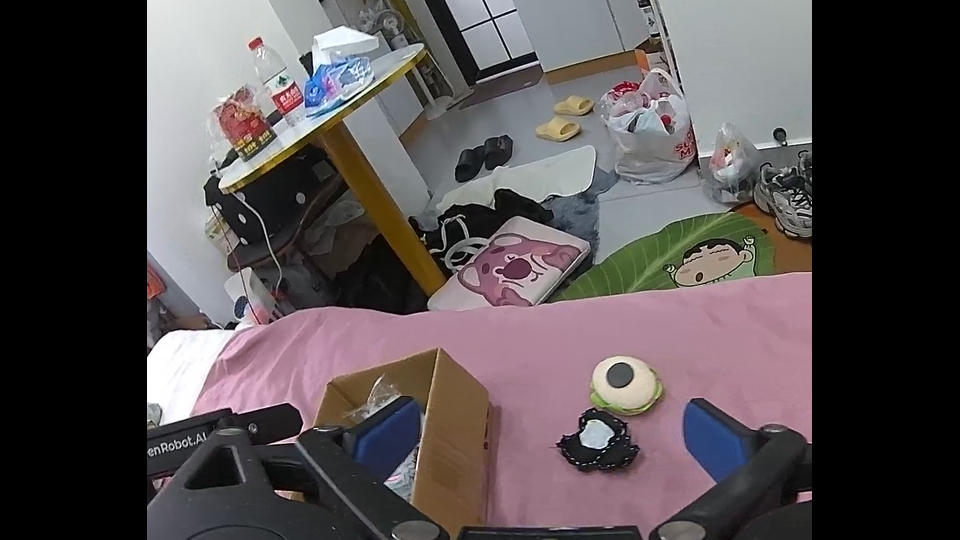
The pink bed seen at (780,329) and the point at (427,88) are 290 centimeters apart.
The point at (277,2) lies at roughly 124 centimeters from the camera.
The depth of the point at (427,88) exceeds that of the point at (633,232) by 167 centimeters.
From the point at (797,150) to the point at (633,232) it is 54 centimeters.
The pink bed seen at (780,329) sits 32 centimeters from the camera.
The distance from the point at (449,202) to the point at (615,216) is 73 centimeters.
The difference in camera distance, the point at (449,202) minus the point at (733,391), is 147 centimeters.
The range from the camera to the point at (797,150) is 99 centimeters.
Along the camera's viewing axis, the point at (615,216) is 127 centimeters out.
